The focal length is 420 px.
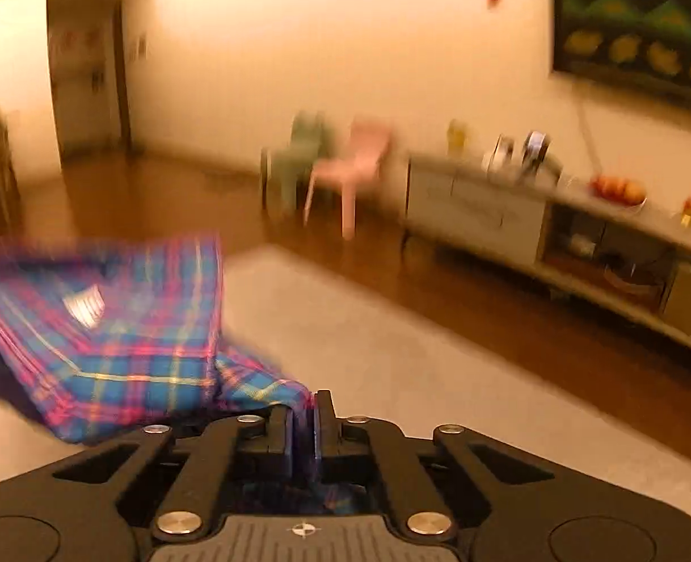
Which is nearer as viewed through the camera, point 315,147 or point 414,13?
point 414,13

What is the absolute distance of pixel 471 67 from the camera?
156.3cm

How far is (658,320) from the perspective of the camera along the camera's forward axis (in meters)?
1.04

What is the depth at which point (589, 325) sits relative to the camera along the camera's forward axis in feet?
4.13

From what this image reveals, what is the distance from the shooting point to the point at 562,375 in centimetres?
104.7

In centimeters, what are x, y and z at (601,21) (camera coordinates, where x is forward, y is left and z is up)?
(105.6, -89.9, 90.0)

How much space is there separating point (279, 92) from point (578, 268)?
2.00 m

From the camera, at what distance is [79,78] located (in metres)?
3.62

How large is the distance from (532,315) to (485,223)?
14.32 inches

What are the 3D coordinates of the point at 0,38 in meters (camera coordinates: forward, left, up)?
(2.423, 3.084, 2.331)

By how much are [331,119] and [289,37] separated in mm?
620

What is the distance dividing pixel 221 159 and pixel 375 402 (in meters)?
3.10

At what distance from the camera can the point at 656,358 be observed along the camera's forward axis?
3.576ft

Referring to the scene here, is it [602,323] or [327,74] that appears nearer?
[602,323]

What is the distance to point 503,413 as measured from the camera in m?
0.35

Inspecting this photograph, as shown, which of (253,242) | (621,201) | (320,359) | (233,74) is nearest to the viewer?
(320,359)

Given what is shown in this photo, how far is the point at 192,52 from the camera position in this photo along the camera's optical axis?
2983 millimetres

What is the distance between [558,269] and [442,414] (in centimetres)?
111.4

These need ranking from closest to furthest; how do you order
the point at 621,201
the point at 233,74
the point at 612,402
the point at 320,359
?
the point at 320,359
the point at 612,402
the point at 621,201
the point at 233,74

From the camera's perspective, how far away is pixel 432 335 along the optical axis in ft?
1.50

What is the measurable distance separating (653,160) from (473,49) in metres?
0.85

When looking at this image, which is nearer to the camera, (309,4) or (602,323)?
(602,323)

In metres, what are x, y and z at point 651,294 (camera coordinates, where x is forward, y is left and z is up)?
(1.101, -0.989, -0.028)
